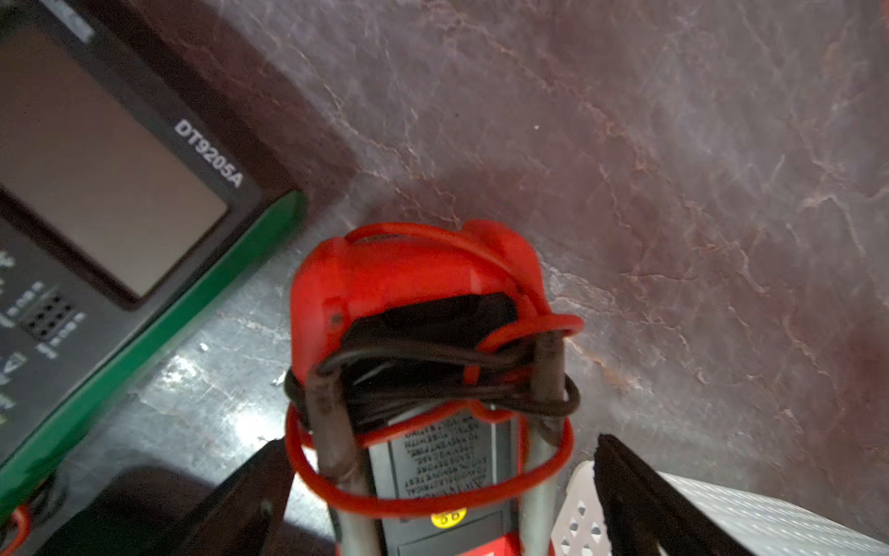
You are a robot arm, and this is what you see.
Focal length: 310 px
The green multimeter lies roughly 107 mm from the fingertips.
